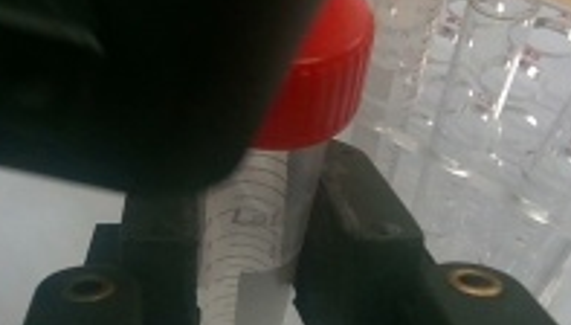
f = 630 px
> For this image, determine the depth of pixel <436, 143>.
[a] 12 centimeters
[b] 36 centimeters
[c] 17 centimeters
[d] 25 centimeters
c
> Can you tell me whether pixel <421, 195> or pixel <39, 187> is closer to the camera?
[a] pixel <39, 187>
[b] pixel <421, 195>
b
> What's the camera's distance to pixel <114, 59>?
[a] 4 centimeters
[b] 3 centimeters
a
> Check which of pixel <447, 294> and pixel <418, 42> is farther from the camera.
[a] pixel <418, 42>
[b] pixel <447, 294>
a
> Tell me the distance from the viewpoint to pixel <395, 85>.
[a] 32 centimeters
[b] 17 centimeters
b
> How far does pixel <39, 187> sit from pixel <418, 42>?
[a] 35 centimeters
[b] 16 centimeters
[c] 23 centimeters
b
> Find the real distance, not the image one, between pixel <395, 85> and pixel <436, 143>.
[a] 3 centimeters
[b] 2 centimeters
b
